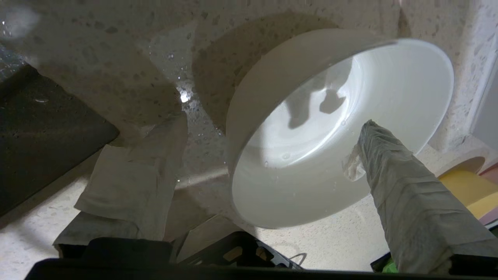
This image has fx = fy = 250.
**Question:** For the white bowl at column 338, row 132 and the point at column 23, row 170, which is farther from the camera?
**Answer:** The white bowl at column 338, row 132.

**Question:** For the point at column 16, row 158 and the point at column 459, row 100, which is farther from the camera?
**Answer:** The point at column 459, row 100.

**Question:** How far back from the lens is the point at column 297, row 129?
**Answer:** 7.0 inches.

**Question:** I need to know if the point at column 319, row 172 is closer than 10 inches to the camera. Yes or no?
**Answer:** Yes.

**Question:** The point at column 320, row 96 is how far from the white bowl at column 338, row 132?
**Answer:** 1.4 inches.

**Question:** depth of the point at column 318, row 170
**Answer:** 7.5 inches.

